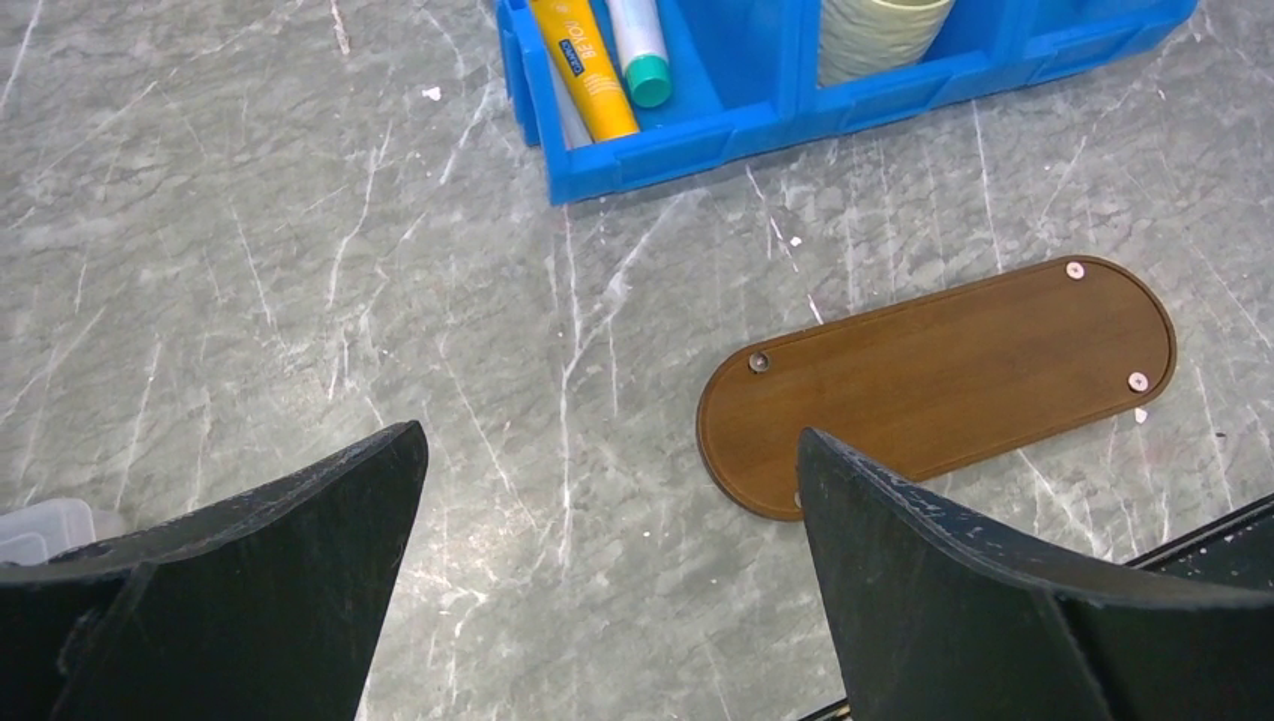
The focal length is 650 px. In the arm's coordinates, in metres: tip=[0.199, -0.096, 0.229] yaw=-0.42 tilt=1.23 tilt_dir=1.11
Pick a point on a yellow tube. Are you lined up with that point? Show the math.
Yellow tube: at (579, 68)
Going straight down, the gripper lands at: (580, 528)
Offset right in the image ≈ -0.013 m
Offset up in the image ≈ 0.283 m
Image right, in the arm's axes = (cos(yaw), sin(yaw)) = (cos(-0.42), sin(-0.42)) = (0.913, -0.408)
Image up, in the arm's axes = (-sin(yaw), cos(yaw)) = (0.408, 0.913)
Move = offset right × image right + offset up × image up = -0.013 × (0.913, -0.408) + 0.283 × (0.408, 0.913) = (0.104, 0.264) m
Goal = tip + move = (0.199, -0.096) + (0.104, 0.264) = (0.303, 0.168) m
Length of the move = √(0.104² + 0.264²) = 0.284 m
Lined up (within 0.02 m)? 0.284 ≥ 0.02, so no
